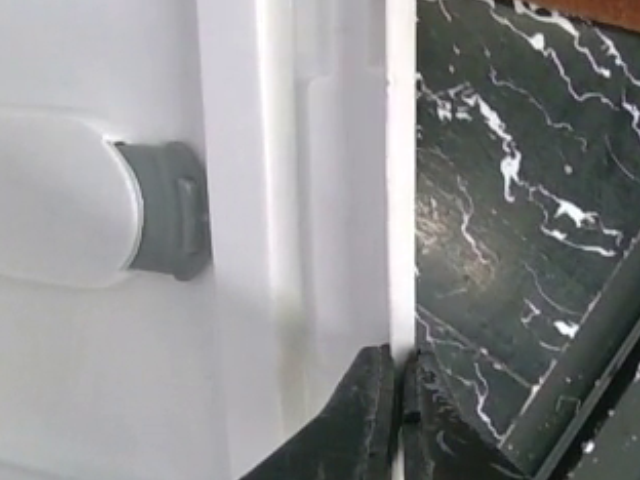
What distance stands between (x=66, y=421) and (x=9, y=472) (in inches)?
0.90

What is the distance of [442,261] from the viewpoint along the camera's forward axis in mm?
356

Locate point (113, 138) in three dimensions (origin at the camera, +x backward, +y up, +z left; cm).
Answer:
(-15.4, 1.9, 3.8)

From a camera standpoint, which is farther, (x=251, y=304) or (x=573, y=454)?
(x=573, y=454)

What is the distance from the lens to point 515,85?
0.350 m

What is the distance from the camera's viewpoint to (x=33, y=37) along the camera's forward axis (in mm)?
155

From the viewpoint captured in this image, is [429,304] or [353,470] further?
[429,304]

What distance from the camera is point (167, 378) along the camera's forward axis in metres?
0.168

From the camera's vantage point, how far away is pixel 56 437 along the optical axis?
18.3 centimetres

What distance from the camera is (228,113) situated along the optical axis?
0.460 feet

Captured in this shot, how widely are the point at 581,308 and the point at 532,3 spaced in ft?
0.477

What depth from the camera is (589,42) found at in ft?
1.165

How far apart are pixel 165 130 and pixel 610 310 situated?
0.295m

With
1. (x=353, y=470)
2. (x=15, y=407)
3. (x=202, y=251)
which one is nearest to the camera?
(x=353, y=470)

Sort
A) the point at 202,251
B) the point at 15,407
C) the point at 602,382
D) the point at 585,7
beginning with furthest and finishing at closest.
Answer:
the point at 602,382, the point at 585,7, the point at 15,407, the point at 202,251

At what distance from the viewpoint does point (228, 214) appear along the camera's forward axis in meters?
0.148

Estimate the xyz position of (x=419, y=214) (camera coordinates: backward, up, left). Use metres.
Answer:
(-0.350, 0.011, -0.044)

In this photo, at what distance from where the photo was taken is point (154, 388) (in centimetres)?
17.0

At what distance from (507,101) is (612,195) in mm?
72

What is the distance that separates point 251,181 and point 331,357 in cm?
3.6

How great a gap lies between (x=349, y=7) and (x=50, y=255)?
0.080 m

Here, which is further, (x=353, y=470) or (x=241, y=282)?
(x=241, y=282)

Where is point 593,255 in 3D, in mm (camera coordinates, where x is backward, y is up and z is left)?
(-375, -7, -132)
